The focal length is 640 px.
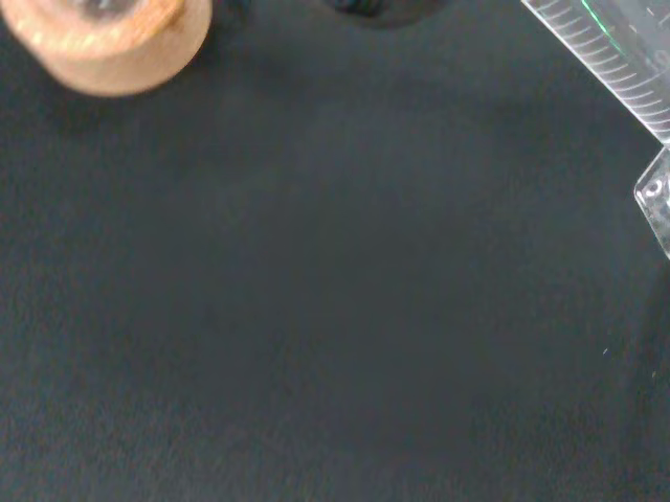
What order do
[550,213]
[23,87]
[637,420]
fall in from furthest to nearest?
[23,87] > [550,213] > [637,420]

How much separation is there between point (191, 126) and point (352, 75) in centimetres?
7.2

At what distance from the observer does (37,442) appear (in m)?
0.237

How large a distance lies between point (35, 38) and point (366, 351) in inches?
7.01

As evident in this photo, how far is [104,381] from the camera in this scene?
242 mm

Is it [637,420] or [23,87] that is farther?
[23,87]

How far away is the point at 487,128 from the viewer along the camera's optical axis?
0.267 m

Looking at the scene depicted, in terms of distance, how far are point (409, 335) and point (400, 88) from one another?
106mm

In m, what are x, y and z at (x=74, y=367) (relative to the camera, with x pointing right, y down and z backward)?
(-0.099, 0.044, -0.244)

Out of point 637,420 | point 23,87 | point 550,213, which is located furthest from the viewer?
point 23,87

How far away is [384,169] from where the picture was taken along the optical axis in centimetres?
26.3

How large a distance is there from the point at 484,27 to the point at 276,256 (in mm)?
136

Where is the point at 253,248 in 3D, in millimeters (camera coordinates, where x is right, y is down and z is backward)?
(-34, -1, -255)

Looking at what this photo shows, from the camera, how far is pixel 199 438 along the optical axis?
0.236 metres

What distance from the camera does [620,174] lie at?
0.260 metres

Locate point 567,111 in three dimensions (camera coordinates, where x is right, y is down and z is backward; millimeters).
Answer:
(96, -59, -268)

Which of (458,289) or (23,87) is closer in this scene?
(458,289)

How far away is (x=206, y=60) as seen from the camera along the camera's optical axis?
0.280 metres

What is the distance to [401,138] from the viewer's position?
267 mm

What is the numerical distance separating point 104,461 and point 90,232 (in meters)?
0.089

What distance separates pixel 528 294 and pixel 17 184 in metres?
0.211

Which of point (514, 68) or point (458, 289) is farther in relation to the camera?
point (514, 68)

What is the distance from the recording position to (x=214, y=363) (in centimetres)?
24.3
